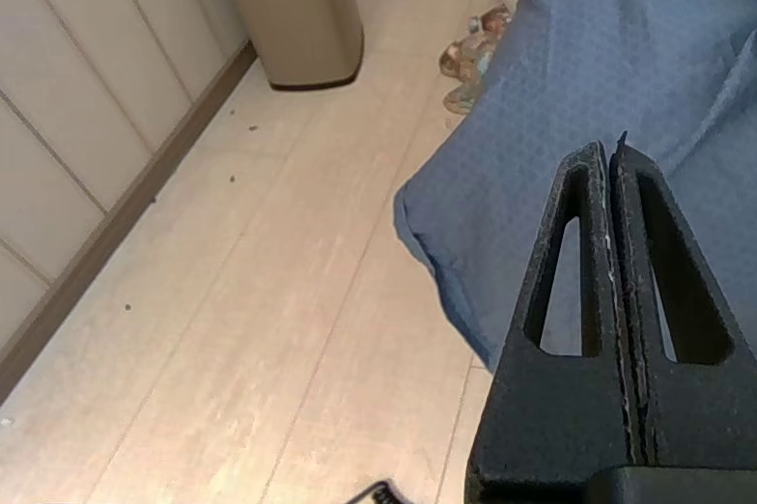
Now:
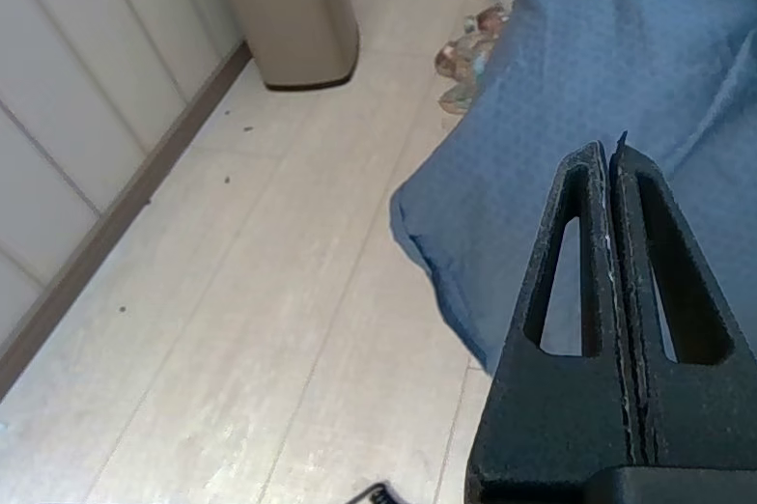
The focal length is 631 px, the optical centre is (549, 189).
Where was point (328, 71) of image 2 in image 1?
[333, 71]
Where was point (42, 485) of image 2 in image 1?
[48, 481]
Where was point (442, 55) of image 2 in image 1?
[447, 55]
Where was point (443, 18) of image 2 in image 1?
[448, 19]
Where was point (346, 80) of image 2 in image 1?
[350, 80]
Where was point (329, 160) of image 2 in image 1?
[334, 160]
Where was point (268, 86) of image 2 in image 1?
[274, 85]
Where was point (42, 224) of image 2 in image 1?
[49, 222]
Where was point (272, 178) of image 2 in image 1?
[277, 177]
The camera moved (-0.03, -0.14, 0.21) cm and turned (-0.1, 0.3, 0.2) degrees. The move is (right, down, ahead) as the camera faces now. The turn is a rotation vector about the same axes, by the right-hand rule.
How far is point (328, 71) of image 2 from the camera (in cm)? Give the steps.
Match in image 1: (333, 71)
Lens distortion: small
With the camera's turn undone = (333, 71) rotated by (0.1, -0.3, -0.2) degrees = (329, 70)
Parallax in x = 329 - 328 = 1 px, too small to triangulate
Depth by eye ~ 125.3 cm
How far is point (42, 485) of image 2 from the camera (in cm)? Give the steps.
Match in image 1: (48, 481)
Lens distortion: small
With the camera's turn undone = (48, 481) rotated by (0.1, -0.3, -0.2) degrees = (44, 483)
Parallax in x = 44 - 42 = 2 px, too small to triangulate
Depth by eye ~ 85.7 cm
